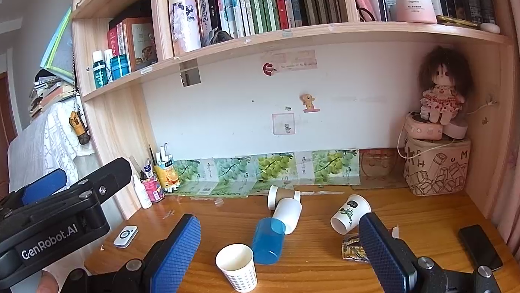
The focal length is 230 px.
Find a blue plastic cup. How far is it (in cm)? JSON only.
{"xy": [267, 242], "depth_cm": 46.6}
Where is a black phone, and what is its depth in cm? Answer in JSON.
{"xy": [470, 237], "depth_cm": 37.4}
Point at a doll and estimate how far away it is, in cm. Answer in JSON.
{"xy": [445, 74], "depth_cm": 48.1}
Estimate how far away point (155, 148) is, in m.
0.87
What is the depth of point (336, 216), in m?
0.51
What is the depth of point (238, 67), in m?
0.69
